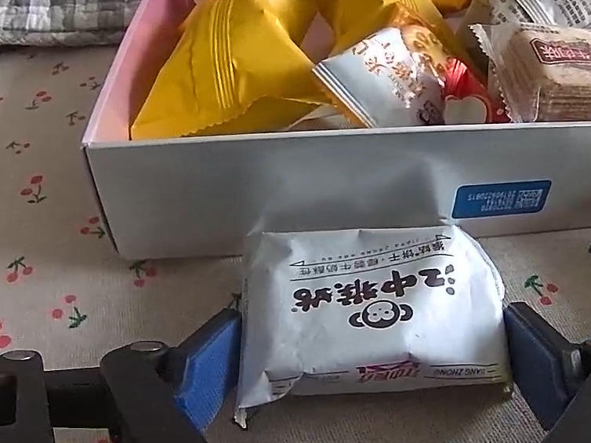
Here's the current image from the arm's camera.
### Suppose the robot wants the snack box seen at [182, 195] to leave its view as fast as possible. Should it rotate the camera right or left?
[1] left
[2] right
2

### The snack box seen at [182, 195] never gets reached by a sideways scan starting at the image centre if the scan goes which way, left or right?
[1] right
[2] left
1

